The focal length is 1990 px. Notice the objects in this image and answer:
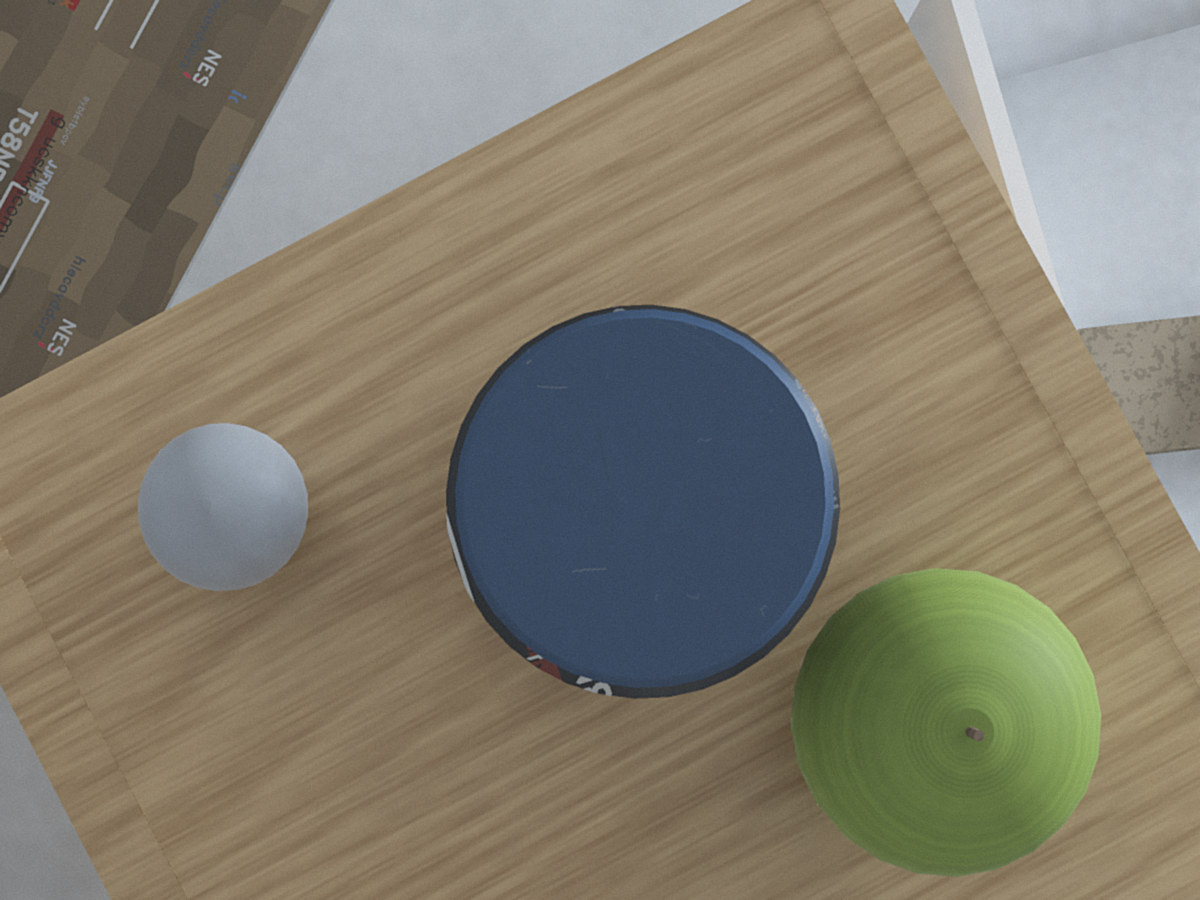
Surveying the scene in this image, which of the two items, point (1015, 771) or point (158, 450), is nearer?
point (1015, 771)

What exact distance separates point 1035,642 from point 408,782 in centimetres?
16.9

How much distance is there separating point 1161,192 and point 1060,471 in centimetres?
45.6

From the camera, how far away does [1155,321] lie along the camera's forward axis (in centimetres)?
88.9

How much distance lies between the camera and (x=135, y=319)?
1741 millimetres

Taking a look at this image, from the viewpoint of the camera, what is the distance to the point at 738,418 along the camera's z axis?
1.362 ft

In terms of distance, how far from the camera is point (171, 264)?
1.74 metres

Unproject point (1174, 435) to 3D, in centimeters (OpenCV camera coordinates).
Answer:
(25.6, -0.6, 88.6)

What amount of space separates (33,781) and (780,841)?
20.28 inches

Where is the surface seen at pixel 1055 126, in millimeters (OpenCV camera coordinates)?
(217, -154, 945)

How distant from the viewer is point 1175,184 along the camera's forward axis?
0.94 metres

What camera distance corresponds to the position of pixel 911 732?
0.46 m

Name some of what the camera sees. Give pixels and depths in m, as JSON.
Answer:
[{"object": "ball", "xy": [222, 507], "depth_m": 0.487}]

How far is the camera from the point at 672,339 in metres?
0.42

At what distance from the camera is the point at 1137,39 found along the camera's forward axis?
0.94 meters

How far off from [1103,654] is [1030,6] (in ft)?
1.20

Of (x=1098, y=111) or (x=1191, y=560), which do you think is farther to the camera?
(x=1098, y=111)

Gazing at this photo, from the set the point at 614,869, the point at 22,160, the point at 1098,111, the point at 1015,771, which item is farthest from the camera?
the point at 22,160
